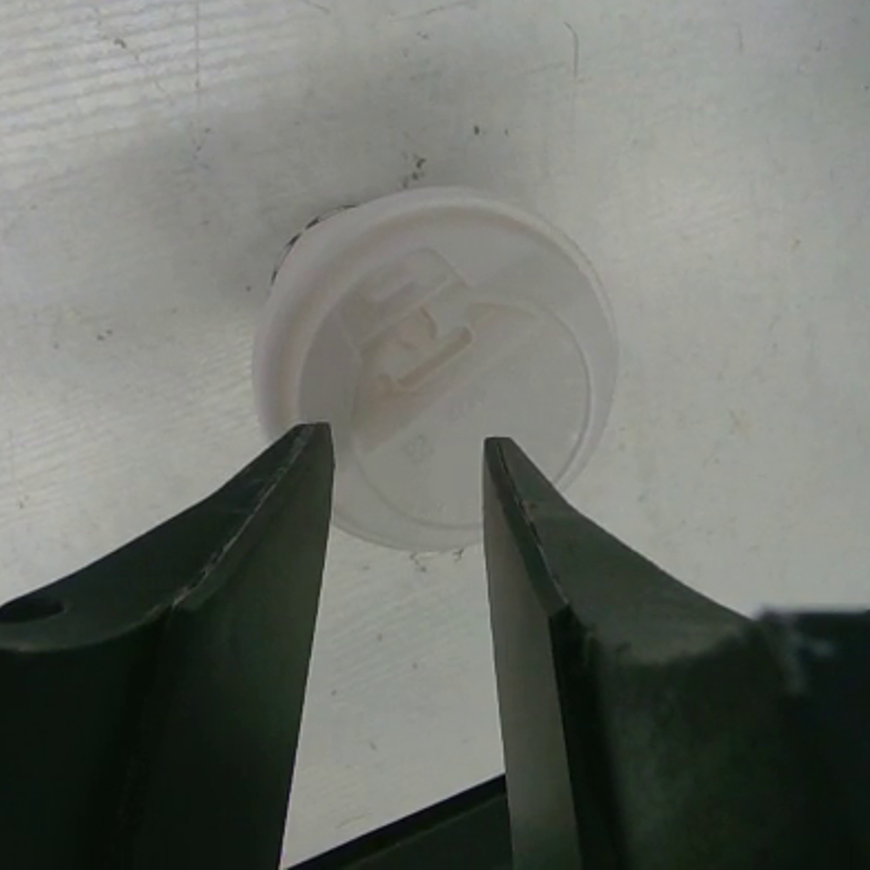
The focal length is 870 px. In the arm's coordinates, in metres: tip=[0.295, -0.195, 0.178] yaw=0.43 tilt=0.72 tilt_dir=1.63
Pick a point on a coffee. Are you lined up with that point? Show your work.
Coffee: pixel (438, 330)
Going straight down, the gripper lands at: (355, 388)
Error right in the picture ≈ 0.018 m
Error up in the picture ≈ 0.011 m
Picture right, in the arm's axes = (cos(yaw), sin(yaw)) = (cos(0.43), sin(0.43)) = (0.909, 0.417)
Picture up, in the arm's axes = (-sin(yaw), cos(yaw)) = (-0.417, 0.909)
Move = error right * picture right + error up * picture up = 0.018 * (0.909, 0.417) + 0.011 * (-0.417, 0.909) = (0.012, 0.018) m
Target = tip + move = (0.295, -0.195) + (0.012, 0.018) = (0.307, -0.177) m
Length of the move = sqrt(0.012^2 + 0.018^2) = 0.022 m
Lined up (within 0.02 m)? 0.022 >= 0.02, so no
